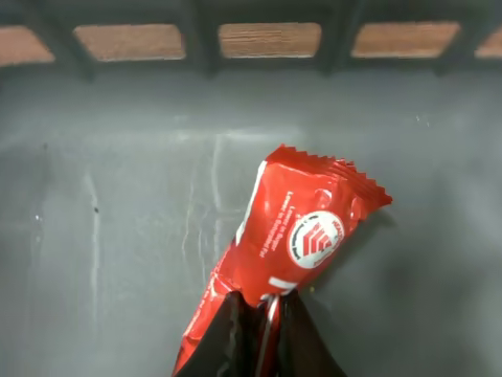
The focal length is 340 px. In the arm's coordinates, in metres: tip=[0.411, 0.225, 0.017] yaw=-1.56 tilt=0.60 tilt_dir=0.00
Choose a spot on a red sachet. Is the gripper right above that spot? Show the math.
Red sachet: pixel (314, 197)
Spot straight below the gripper: (262, 309)
Offset right in the image ≈ 0.011 m
Offset up in the image ≈ 0.030 m
Image right, in the arm's axes = (cos(yaw), sin(yaw)) = (cos(-1.56), sin(-1.56)) = (0.011, -1.000)
Image up, in the arm's axes = (-sin(yaw), cos(yaw)) = (1.000, 0.011)
Move = offset right × image right + offset up × image up = 0.011 × (0.011, -1.000) + 0.030 × (1.000, 0.011) = (0.030, -0.011) m
New position = tip + move = (0.411, 0.225) + (0.030, -0.011) = (0.441, 0.214) m
Distance to move = √(0.030² + (-0.011)²) = 0.032 m
Lined up (within 0.02 m)? 0.032 ≥ 0.02, so no
